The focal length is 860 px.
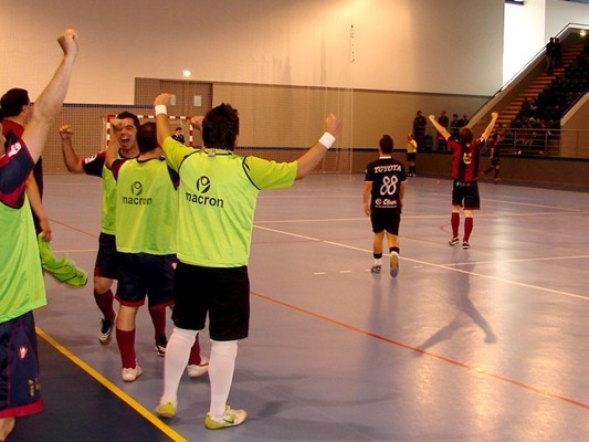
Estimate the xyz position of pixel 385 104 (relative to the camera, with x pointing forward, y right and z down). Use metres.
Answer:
(34.64, 3.64, -4.69)

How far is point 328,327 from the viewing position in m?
8.05

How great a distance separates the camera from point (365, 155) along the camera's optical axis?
114ft

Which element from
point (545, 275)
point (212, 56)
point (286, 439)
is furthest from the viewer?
point (212, 56)

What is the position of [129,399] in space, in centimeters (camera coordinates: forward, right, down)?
(584, -110, 120)

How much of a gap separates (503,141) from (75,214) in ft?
65.6

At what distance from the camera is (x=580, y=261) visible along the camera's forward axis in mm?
12329

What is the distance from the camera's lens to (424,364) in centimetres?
680

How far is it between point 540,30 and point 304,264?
103 ft

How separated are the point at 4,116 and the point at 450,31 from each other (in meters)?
31.7

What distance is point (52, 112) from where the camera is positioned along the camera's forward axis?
367 centimetres

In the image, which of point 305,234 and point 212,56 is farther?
point 212,56

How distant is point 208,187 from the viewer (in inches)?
199

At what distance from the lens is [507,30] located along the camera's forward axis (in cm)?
3914

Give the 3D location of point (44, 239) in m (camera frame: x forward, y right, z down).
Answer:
(6.11, -1.74, 0.13)

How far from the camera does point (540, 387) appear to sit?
621 centimetres

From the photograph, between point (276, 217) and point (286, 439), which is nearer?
point (286, 439)

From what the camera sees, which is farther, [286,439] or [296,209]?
[296,209]

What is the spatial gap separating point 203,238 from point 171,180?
121 cm

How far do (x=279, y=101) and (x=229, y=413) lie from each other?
89.1ft

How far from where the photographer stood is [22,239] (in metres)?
3.87

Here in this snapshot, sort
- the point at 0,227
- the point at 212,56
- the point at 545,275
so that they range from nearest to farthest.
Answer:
the point at 0,227, the point at 545,275, the point at 212,56

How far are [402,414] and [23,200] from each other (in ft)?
9.53
